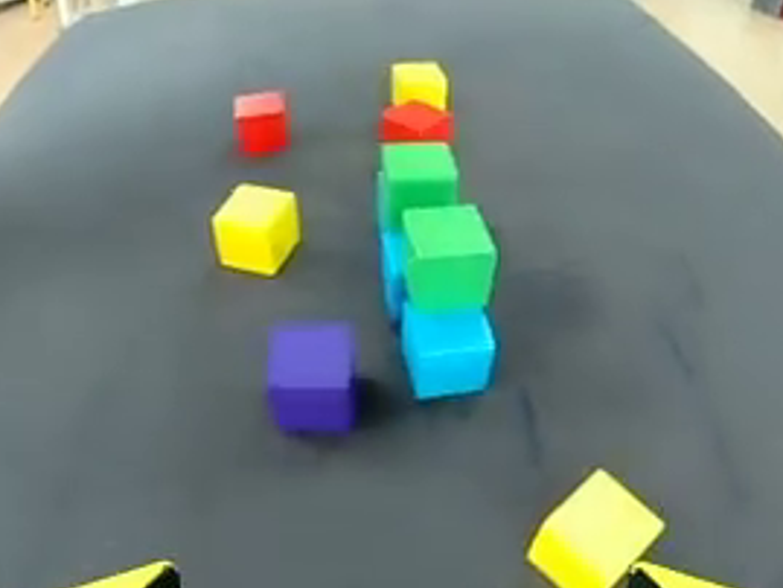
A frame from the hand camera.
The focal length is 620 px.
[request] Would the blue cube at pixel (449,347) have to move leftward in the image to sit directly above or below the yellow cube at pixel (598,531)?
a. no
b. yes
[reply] a.
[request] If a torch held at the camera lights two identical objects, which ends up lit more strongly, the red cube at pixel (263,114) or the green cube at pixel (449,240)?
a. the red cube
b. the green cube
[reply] b.
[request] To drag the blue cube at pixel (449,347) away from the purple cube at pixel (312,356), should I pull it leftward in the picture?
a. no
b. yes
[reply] a.
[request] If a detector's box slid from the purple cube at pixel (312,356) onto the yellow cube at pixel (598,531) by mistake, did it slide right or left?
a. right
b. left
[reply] a.
